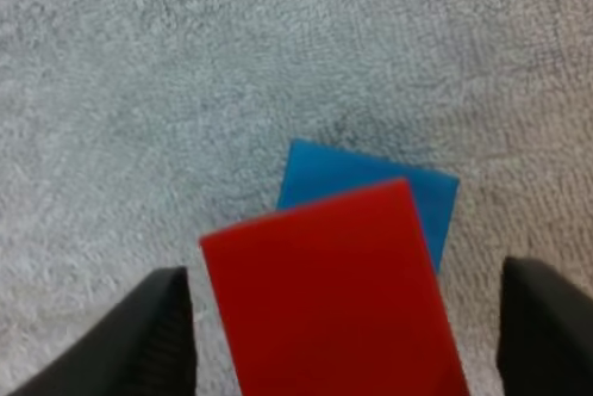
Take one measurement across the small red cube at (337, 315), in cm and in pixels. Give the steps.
Real size ≈ 3.8 cm
Opposite edges: (230, 346), (437, 287)
Size in the image = √((437 − 230)² + (346 − 287)²) = 215 px
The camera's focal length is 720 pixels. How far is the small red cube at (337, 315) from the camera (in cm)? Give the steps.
Depth = focal length × real size ÷ size in the image = 720 × 3.8 ÷ 215 = 12.7 cm
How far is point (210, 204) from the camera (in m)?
0.21
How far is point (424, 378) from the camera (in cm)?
12.6
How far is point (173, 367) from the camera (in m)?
0.11
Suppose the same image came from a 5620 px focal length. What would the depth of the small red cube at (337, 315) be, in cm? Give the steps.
Depth = focal length × real size ÷ size in the image = 5620 × 3.8 ÷ 215 = 99.3 cm
